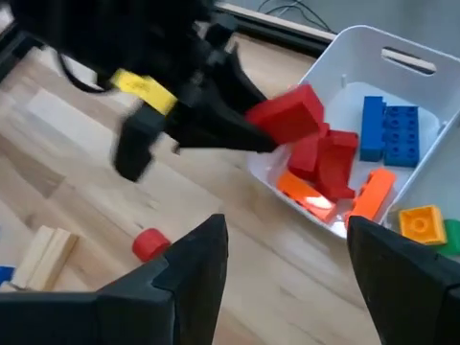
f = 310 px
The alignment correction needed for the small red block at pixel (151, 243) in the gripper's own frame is 5.3 inches to the left and 5.6 inches down.
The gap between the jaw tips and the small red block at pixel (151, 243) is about 11.2 inches.
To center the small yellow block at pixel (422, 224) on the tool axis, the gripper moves 5.4 inches to the right and 3.5 inches down.
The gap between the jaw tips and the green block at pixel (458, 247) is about 9.5 inches.
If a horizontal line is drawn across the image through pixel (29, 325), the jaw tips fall above it.
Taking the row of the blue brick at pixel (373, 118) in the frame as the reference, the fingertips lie below it.
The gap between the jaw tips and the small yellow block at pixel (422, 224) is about 8.9 inches.
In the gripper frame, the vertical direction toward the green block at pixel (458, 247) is down.
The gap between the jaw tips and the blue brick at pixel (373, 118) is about 9.9 inches.
